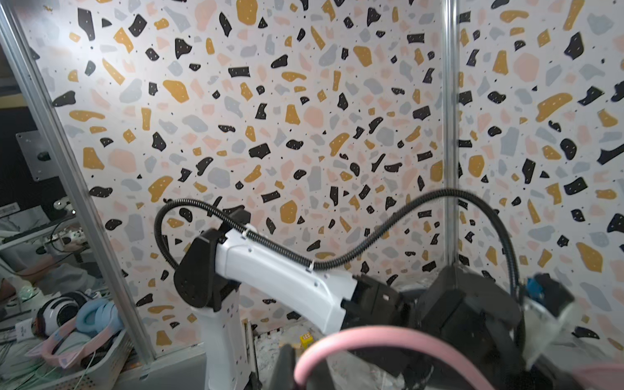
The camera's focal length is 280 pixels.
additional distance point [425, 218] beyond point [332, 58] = 19.3cm
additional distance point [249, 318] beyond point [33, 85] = 29.6cm
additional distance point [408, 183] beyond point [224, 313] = 53.1cm
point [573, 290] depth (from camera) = 66.7cm
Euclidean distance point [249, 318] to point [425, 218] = 65.3cm
